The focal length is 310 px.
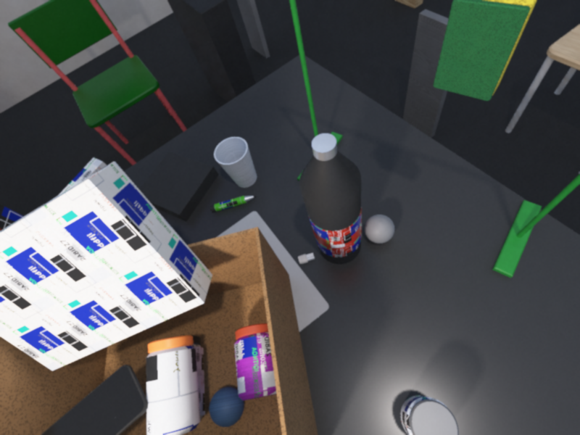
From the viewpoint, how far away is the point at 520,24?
28.9 cm

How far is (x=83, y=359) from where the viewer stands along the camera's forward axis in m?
0.565

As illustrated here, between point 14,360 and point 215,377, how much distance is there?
0.990 feet

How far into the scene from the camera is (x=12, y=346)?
1.487 ft

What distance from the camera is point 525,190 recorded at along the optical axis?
4.778 ft

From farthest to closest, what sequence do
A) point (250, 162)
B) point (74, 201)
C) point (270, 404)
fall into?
1. point (250, 162)
2. point (270, 404)
3. point (74, 201)

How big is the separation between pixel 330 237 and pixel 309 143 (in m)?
0.353

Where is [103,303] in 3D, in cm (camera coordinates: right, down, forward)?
(-24.9, 11.4, 40.9)

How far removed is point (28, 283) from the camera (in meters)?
0.389

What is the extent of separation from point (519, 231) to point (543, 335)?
7.06 inches

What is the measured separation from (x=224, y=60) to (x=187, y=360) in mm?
1630

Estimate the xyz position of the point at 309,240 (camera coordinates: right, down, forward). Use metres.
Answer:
(0.043, 0.049, 0.656)

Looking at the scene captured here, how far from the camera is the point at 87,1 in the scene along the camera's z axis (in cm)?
158.4

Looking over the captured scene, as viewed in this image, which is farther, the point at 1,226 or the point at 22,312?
the point at 1,226

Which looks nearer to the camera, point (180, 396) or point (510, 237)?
point (180, 396)

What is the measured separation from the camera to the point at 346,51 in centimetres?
219.4

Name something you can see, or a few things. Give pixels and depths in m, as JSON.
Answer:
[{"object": "jar", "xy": [254, 362], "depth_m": 0.487}, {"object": "cup", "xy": [238, 168], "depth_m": 0.679}, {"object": "ball", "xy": [379, 228], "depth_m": 0.579}, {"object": "marker", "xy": [230, 203], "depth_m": 0.724}]

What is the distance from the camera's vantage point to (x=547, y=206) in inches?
18.49
